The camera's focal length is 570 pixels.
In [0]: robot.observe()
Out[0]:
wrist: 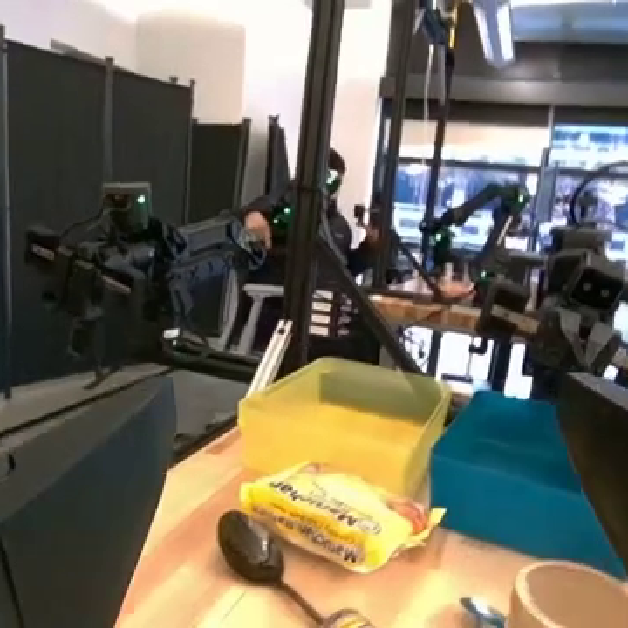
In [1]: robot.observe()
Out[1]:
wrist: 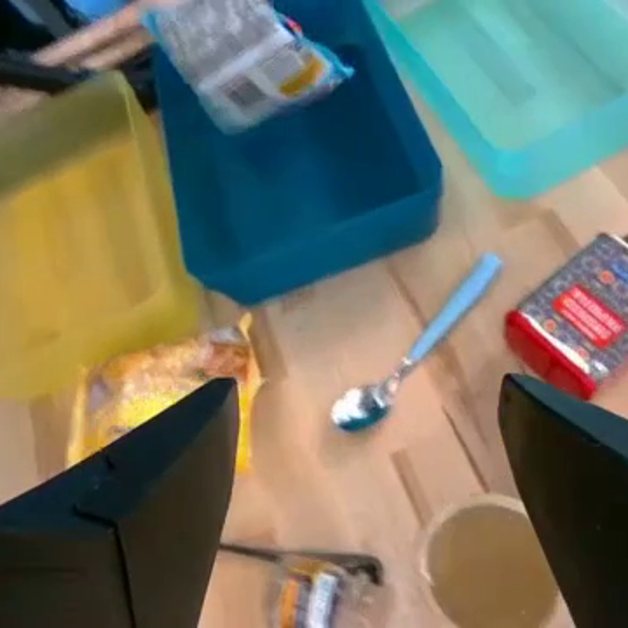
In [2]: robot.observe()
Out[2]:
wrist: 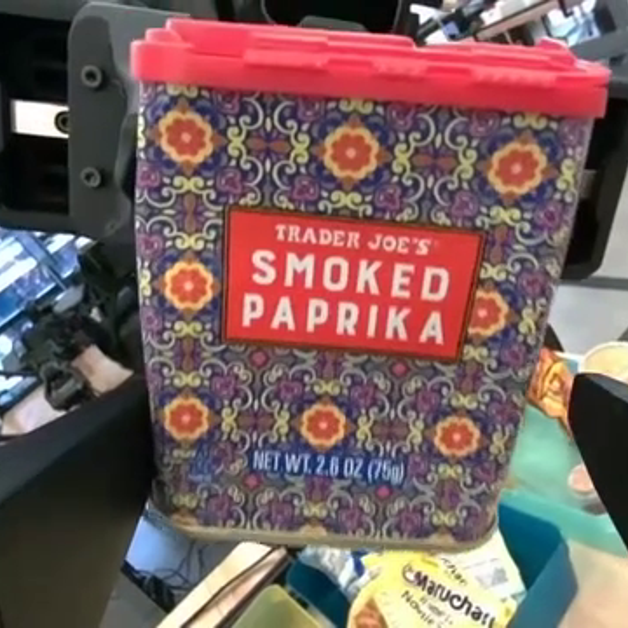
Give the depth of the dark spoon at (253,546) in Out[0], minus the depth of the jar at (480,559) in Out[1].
7.2 in

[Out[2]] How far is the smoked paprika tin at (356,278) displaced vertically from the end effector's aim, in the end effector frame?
Up: 1.3 in

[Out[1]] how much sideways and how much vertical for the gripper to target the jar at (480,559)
Right: 2.0 in, down: 4.7 in

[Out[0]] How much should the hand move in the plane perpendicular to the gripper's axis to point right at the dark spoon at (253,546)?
Left: 2.5 in, down: 9.8 in

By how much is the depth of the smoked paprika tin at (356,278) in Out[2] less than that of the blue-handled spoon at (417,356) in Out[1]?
11.9 in

